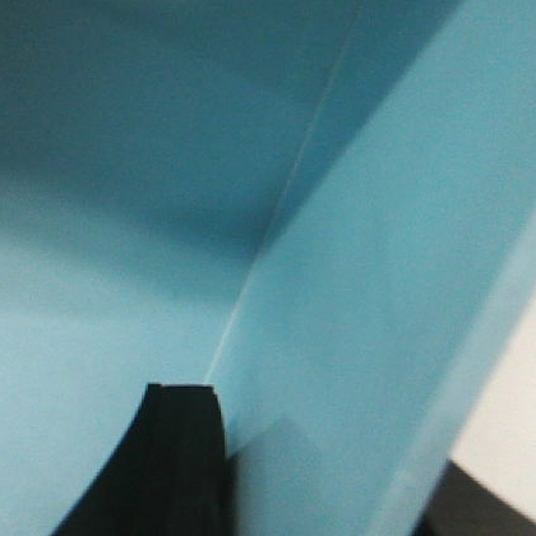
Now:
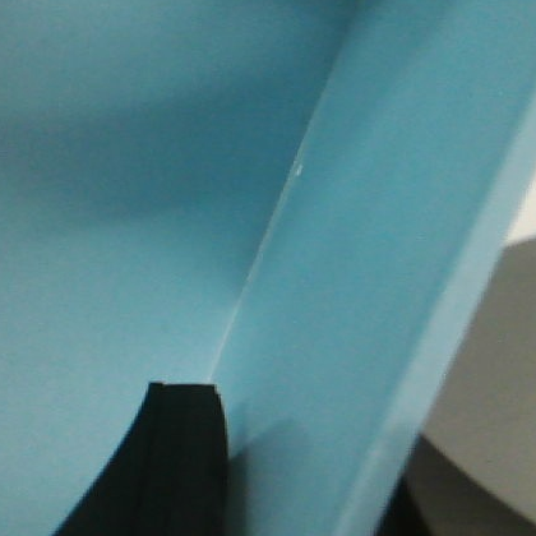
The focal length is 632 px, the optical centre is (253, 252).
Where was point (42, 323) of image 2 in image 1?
[87, 329]
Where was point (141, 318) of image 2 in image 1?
[182, 326]
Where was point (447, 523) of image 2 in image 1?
on the gripper
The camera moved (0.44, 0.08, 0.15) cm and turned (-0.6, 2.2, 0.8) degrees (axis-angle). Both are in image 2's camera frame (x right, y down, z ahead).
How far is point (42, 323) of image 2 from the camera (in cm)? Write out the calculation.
Same point in image 1: (87, 329)
Lens distortion: small
Corrected for the turn = (87, 329) rotated by (0.6, -2.2, -0.8) degrees = (62, 326)
Parallax in x = 62 − 42 = 20 px
Pixels from centre = 62 − 253 = -191 px
Depth = (focal length × move right − pixels from centre × move ahead) / parallax = (632 × 0.44 − (-191) × 0.15) / 20 = (278.08 − (-28.65)) / 20 = 306.73 / 20 = 15.3 cm
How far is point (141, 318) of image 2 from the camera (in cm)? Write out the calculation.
Same point in image 1: (182, 326)
Lens distortion: small
Corrected for the turn = (182, 326) rotated by (0.6, -2.2, -0.8) degrees = (158, 321)
Parallax in x = 158 − 141 = 17 px
Pixels from centre = 158 − 253 = -95 px
Depth = (focal length × move right − pixels from centre × move ahead) / parallax = (632 × 0.44 − (-95) × 0.15) / 17 = (278.08 − (-14.25)) / 17 = 292.33 / 17 = 17.2 cm
